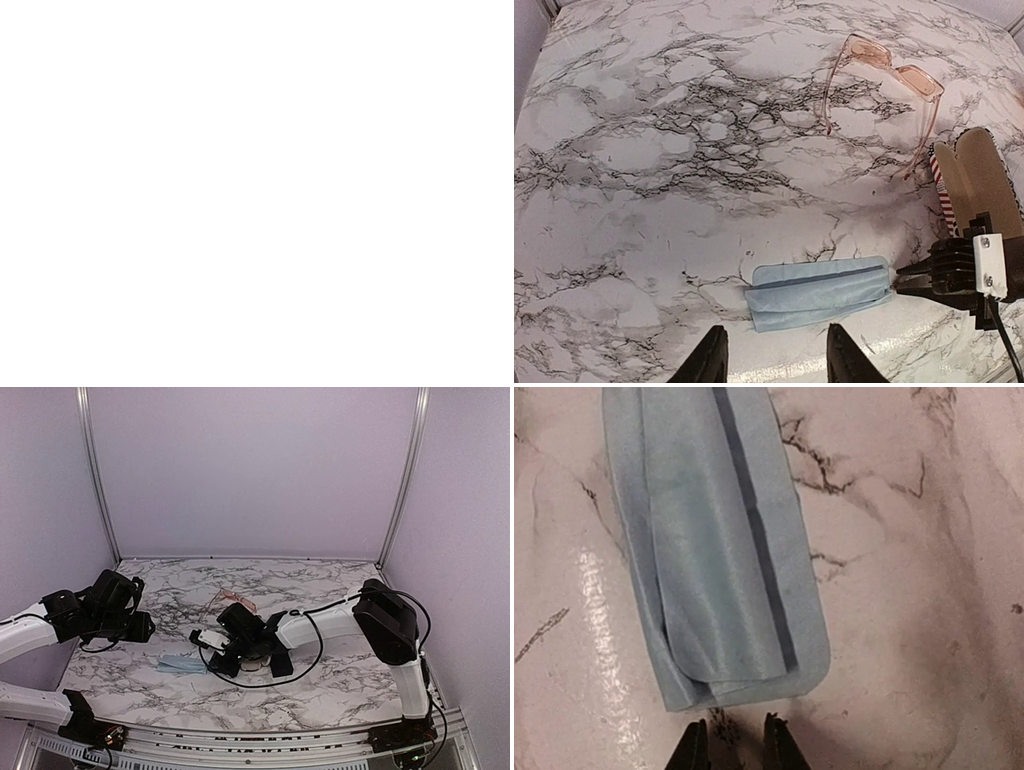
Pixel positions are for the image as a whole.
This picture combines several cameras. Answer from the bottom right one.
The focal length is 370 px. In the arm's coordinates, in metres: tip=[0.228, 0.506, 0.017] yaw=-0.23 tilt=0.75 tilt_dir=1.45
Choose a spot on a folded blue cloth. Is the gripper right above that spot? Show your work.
Folded blue cloth: pixel (707, 512)
Going straight down, the gripper lands at: (737, 736)
Gap right in the picture ≈ -0.006 m
Gap up in the picture ≈ 0.064 m
Picture right, in the arm's axes = (cos(yaw), sin(yaw)) = (cos(-0.23), sin(-0.23)) = (0.974, -0.228)
Picture up, in the arm's axes = (-sin(yaw), cos(yaw)) = (0.228, 0.974)
Move = gap right · picture right + gap up · picture up = -0.006 · (0.974, -0.228) + 0.064 · (0.228, 0.974) = (0.009, 0.064) m
Goal = tip + move = (0.228, 0.506) + (0.009, 0.064) = (0.237, 0.570) m
Length of the move = √(0.009² + 0.064²) = 0.065 m
Lined up (within 0.02 m)? 0.065 ≥ 0.02, so no
